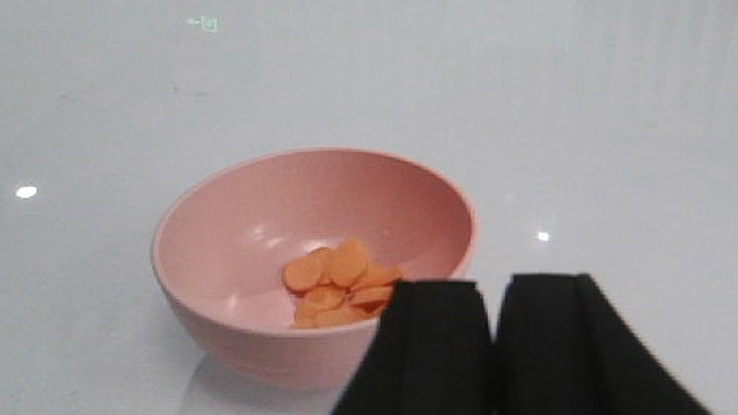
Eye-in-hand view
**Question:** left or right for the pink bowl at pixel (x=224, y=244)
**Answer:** left

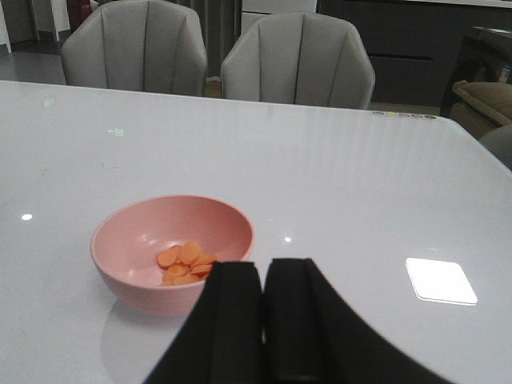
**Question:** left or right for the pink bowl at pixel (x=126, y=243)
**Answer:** left

